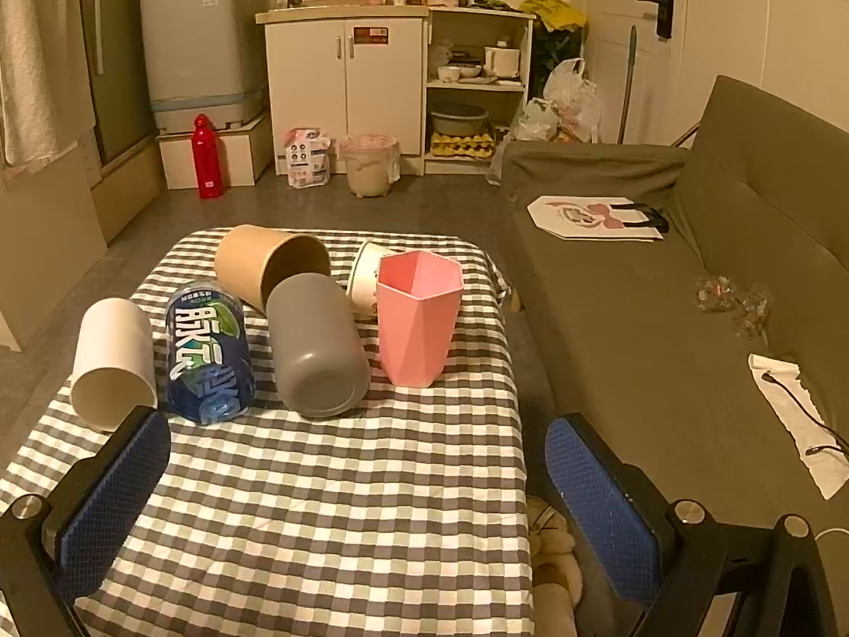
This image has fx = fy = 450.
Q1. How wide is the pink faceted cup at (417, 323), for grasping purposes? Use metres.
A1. The pink faceted cup at (417, 323) has a width of 0.057 meters.

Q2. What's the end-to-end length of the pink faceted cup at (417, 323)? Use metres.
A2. Lengthwise, the pink faceted cup at (417, 323) comes in at around 0.108 meters.

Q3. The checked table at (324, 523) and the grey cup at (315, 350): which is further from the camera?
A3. Comparing the grey cup at (315, 350) and the checked table at (324, 523), the more distant object is the grey cup.

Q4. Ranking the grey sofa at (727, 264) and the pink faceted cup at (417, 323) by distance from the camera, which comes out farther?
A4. Between the pink faceted cup at (417, 323) and the grey sofa at (727, 264), the one that lies farther from the camera is the grey sofa.

